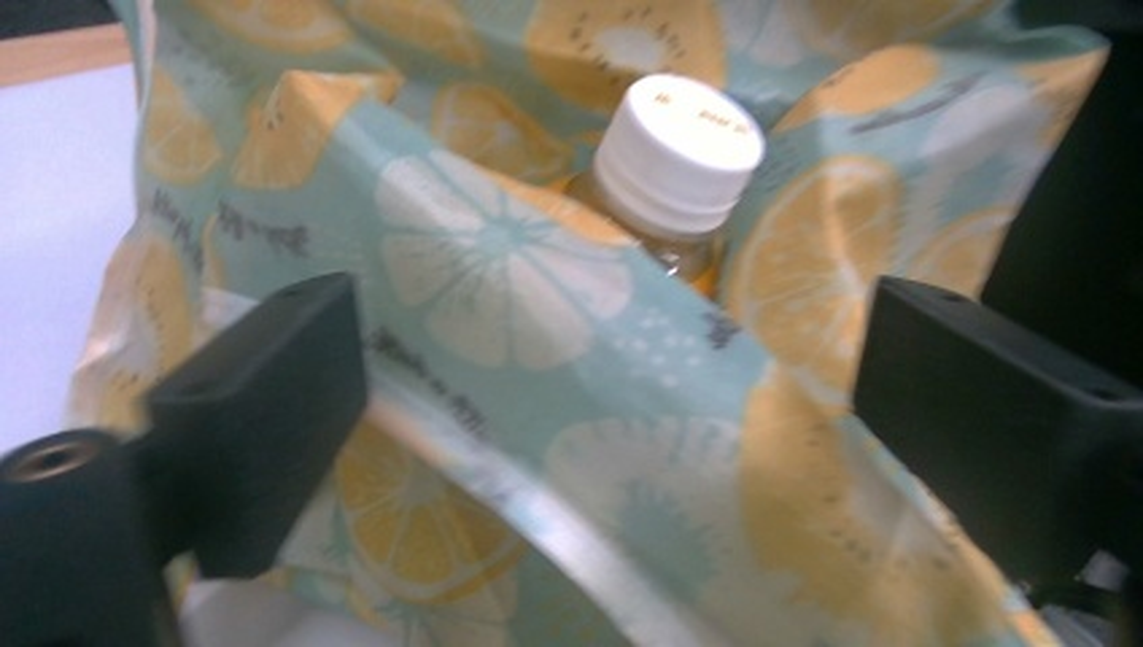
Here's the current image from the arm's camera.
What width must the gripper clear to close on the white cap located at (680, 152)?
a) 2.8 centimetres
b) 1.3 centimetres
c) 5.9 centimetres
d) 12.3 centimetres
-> a) 2.8 centimetres
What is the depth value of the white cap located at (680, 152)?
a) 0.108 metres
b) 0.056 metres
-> a) 0.108 metres
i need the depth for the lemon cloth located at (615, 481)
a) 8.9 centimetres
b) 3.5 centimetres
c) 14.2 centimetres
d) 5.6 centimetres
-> a) 8.9 centimetres
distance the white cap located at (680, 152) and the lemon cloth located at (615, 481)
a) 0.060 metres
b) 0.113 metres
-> a) 0.060 metres
